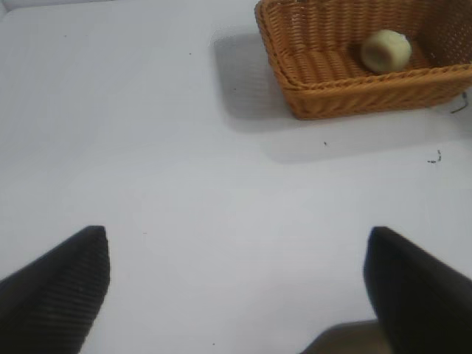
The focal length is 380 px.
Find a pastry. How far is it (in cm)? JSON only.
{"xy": [385, 50], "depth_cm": 46.0}
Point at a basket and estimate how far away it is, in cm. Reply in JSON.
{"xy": [354, 91], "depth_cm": 38.0}
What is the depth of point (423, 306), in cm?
9.1
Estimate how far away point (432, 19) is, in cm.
50.5
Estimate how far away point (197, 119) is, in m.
0.451
